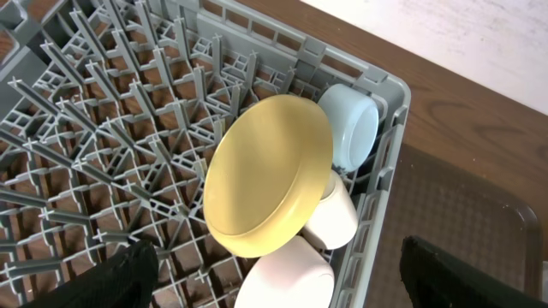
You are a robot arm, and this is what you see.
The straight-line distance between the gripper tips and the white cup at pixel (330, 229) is 23.6 cm.
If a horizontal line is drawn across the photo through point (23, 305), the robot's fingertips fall above it.
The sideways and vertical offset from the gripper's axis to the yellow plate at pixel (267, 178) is 0.7 cm left and 6.3 cm down.
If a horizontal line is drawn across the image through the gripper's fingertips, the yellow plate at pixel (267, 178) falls above it.
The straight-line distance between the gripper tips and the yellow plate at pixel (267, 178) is 16.7 cm.
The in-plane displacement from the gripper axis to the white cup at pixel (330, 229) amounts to 6.2 cm right and 14.4 cm down.
